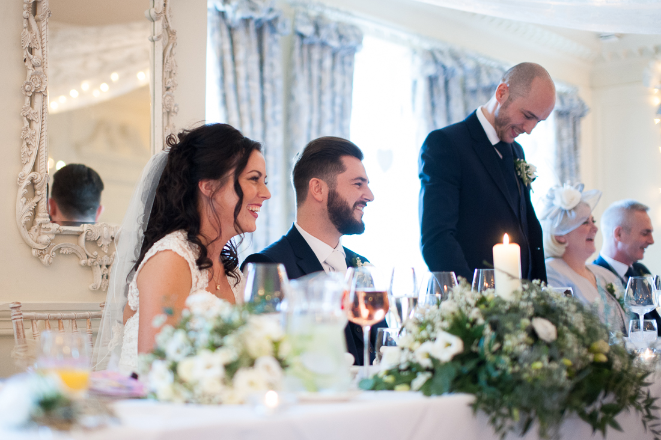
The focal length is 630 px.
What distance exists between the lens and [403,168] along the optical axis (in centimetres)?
575

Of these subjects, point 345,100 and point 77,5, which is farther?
point 345,100

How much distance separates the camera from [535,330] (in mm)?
1155

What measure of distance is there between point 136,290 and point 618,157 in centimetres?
663

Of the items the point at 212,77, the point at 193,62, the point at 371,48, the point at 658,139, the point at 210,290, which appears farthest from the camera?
the point at 658,139

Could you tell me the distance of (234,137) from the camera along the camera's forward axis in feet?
7.21

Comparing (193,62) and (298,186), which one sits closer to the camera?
(298,186)

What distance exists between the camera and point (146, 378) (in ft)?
3.41

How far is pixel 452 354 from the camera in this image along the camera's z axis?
3.59ft

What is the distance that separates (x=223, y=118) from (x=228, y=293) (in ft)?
7.58

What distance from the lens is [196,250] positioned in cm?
207

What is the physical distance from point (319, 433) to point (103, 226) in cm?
258

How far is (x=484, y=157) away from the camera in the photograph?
2863 millimetres

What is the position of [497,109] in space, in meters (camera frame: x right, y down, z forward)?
(0.78, -0.51, 2.92)

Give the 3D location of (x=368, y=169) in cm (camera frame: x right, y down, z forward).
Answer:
(33, -45, 558)

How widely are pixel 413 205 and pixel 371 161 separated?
1.99 feet

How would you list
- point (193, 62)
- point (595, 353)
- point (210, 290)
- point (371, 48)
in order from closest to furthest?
point (595, 353) → point (210, 290) → point (193, 62) → point (371, 48)

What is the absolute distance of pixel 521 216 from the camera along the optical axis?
2.92 metres

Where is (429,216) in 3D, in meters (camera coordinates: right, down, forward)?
(0.42, -0.01, 2.67)

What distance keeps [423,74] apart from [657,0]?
2759 millimetres

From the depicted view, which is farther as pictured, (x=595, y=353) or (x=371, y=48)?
(x=371, y=48)

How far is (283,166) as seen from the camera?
4711 mm

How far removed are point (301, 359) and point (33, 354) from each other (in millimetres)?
398
